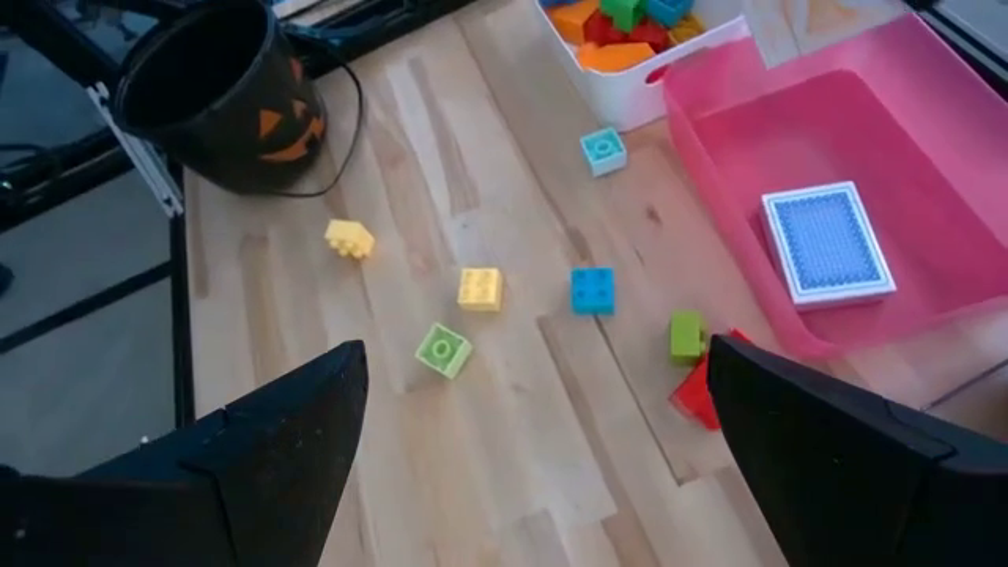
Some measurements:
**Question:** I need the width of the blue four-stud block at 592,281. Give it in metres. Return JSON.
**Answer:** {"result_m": 0.032}

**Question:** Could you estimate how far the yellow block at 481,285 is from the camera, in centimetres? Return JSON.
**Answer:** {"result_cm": 42.5}

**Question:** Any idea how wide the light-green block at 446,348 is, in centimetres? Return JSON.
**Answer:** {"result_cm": 4.0}

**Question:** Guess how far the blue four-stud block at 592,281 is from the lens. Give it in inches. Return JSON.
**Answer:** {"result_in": 15.8}

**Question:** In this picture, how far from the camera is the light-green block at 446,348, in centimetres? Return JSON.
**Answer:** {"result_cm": 41.3}

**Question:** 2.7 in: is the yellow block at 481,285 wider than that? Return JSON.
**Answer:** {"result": false}

